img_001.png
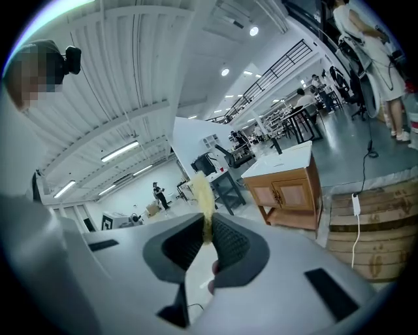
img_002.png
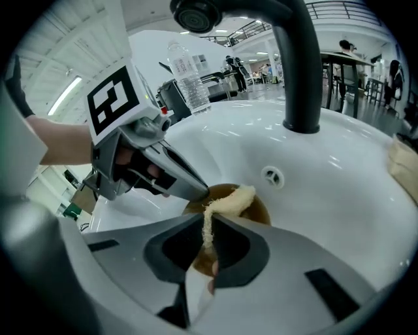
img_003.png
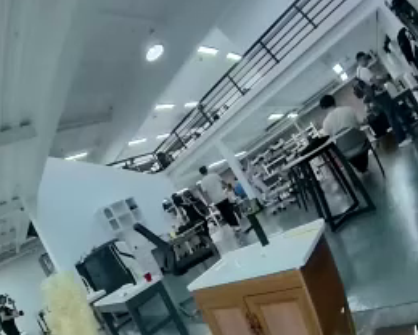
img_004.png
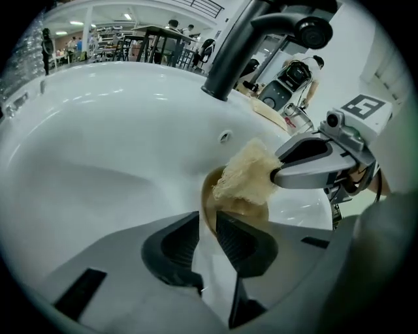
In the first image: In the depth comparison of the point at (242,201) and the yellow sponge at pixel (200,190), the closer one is the yellow sponge at pixel (200,190).
